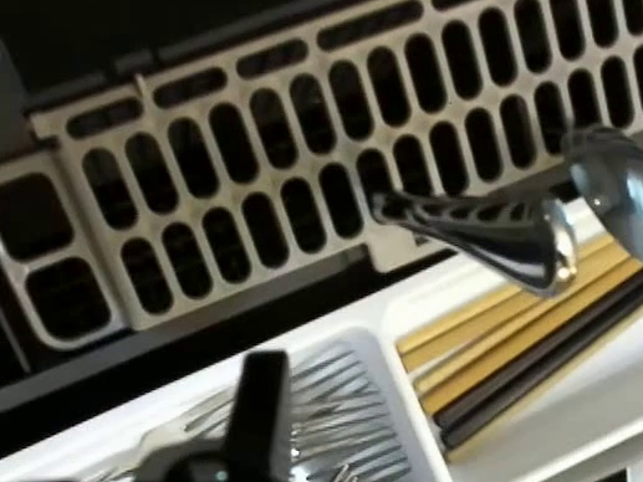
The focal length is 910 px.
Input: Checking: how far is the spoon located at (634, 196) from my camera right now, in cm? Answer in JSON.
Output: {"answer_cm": 25}
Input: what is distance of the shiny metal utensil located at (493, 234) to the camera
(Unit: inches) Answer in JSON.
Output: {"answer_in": 8}
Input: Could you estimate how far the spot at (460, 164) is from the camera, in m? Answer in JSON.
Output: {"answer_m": 0.28}
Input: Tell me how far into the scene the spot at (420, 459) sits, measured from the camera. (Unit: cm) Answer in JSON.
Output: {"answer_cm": 38}
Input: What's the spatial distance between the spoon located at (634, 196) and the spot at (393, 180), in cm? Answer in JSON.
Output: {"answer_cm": 7}
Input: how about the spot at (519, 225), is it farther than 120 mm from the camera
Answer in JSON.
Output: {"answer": true}
